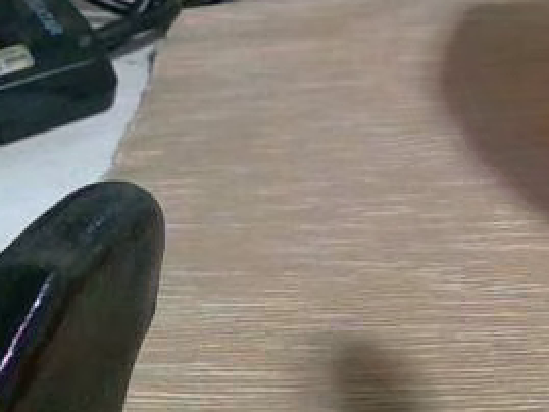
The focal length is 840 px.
The range from the camera to the spot at (x=331, y=290) is 19.1 cm.
The spot at (x=503, y=113) and the spot at (x=505, y=198) differ in depth, and the closer of them is the spot at (x=505, y=198).
The distance from the camera to the spot at (x=447, y=300) comes out to 18.3 cm.
